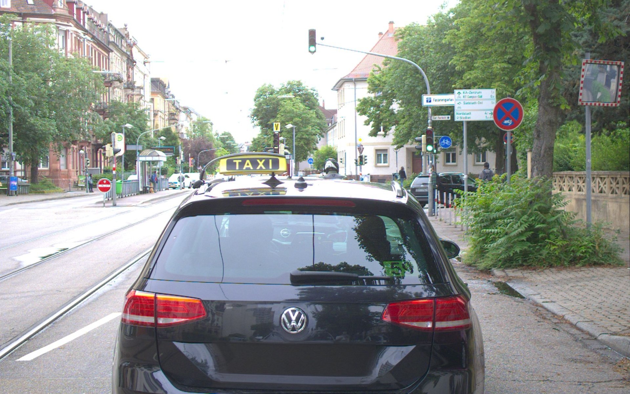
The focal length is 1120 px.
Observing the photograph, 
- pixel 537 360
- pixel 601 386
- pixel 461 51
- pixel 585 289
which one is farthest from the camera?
pixel 461 51

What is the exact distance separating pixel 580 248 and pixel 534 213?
3.14ft

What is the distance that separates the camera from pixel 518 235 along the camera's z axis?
1802cm

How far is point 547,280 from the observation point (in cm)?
1663

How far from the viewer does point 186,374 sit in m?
4.76

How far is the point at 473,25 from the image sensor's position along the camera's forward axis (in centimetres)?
4809

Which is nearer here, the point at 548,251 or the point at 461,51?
the point at 548,251

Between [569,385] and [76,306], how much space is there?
20.2ft

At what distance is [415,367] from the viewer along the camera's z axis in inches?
186

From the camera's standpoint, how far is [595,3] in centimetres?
2160

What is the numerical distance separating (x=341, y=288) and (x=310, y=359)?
1.24 feet

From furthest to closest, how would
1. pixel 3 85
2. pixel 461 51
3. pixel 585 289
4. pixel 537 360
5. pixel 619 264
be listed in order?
pixel 3 85, pixel 461 51, pixel 619 264, pixel 585 289, pixel 537 360

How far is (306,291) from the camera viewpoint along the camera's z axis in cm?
474

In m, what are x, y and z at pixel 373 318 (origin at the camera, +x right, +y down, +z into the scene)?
(0.25, 0.52, 4.73)

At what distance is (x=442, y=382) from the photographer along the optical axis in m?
4.78

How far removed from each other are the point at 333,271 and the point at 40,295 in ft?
31.6

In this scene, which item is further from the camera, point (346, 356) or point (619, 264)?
point (619, 264)

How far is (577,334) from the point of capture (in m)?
11.3

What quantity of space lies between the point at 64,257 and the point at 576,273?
8.77 m

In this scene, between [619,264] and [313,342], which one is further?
[619,264]

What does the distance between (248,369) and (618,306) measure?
926cm

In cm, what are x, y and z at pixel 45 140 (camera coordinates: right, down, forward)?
(-1872, -366, 7854)

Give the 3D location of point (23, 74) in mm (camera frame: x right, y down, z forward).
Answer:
(-18134, -7377, 70347)
